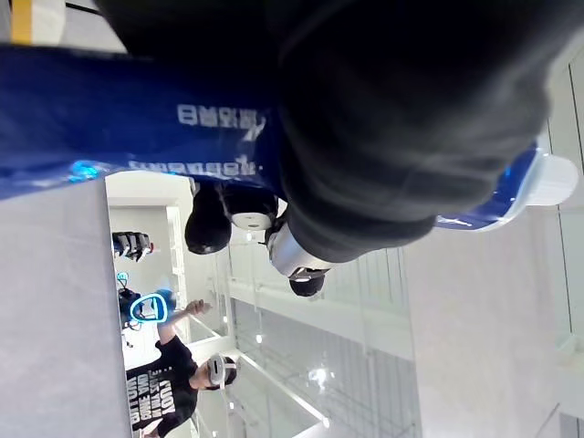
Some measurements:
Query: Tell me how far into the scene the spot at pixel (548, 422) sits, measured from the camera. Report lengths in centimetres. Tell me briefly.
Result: Relative to the camera, the spot at pixel (548, 422) sits at a depth of 111.7cm.
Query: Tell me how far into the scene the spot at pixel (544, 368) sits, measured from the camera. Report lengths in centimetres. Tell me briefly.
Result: Relative to the camera, the spot at pixel (544, 368) sits at a depth of 117.4cm.
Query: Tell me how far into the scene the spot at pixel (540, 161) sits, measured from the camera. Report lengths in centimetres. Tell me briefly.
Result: Relative to the camera, the spot at pixel (540, 161) sits at a depth of 14.8cm.
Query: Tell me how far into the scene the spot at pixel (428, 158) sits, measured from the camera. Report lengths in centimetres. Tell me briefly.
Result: Relative to the camera, the spot at pixel (428, 158) sits at a depth of 5.7cm.
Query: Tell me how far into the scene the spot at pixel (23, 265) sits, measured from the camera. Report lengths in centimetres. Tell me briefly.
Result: Relative to the camera, the spot at pixel (23, 265) sits at a depth of 28.5cm.
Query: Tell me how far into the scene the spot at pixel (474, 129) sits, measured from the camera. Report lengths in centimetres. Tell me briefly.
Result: Relative to the camera, the spot at pixel (474, 129) sits at a depth of 5.1cm.
